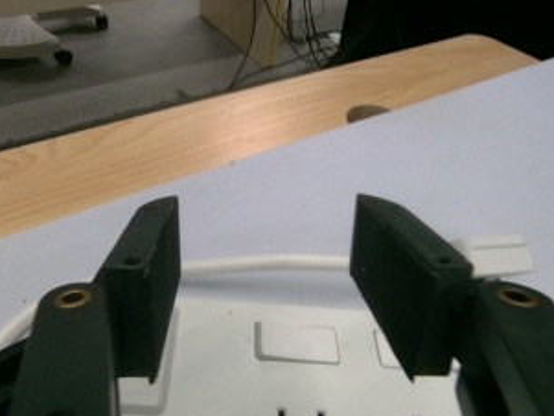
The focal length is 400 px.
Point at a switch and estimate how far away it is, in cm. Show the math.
Position in the image: (291, 343)
Edges: (257, 340), (338, 345)
Size in pixels = √((338 - 257)² + (345 - 340)²) = 81 px
Actual size ≈ 2.9 cm
Distance = focal length × actual size / size in pixels = 400 × 2.9 / 81 = 14.3 cm
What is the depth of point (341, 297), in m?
0.185
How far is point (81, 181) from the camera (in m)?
0.257
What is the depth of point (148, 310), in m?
0.077
